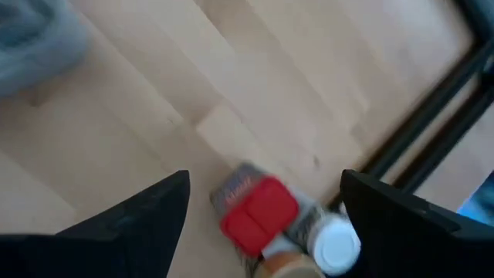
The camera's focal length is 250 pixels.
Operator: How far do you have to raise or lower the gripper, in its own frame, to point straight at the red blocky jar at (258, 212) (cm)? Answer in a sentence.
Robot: For the arm to point straight at the red blocky jar at (258, 212), its up/down shift in the gripper's own frame is 7.9 cm down.
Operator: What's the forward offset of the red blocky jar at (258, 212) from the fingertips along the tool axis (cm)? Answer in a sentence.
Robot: The forward offset of the red blocky jar at (258, 212) from the gripper's fingertips along the gripper's axis is 8.5 cm.
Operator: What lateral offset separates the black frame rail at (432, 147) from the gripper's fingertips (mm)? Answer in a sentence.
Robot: For the fingers to line up with the black frame rail at (432, 147), the hand should shift 249 mm right.
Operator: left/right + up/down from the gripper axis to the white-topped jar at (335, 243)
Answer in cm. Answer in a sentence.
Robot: The sideways and vertical offset from the gripper's axis to the white-topped jar at (335, 243) is 6.7 cm right and 10.5 cm down.
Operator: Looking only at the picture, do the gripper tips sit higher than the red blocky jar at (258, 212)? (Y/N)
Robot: Y.
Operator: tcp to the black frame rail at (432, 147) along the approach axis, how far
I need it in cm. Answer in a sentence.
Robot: The along-axis distance from the fingertips to the black frame rail at (432, 147) works out to 22.7 cm.
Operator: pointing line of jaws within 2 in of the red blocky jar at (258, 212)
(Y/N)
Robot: N.
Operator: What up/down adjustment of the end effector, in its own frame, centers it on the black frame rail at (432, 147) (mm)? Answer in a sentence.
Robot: The TCP, moving up or down in gripper coordinates to center on the black frame rail at (432, 147), needs to go 76 mm down.
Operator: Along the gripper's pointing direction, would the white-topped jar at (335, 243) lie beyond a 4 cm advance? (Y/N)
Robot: Y.
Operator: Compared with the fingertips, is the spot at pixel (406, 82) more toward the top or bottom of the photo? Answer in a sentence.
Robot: The spot at pixel (406, 82) is closer to the top edge than the fingertips.
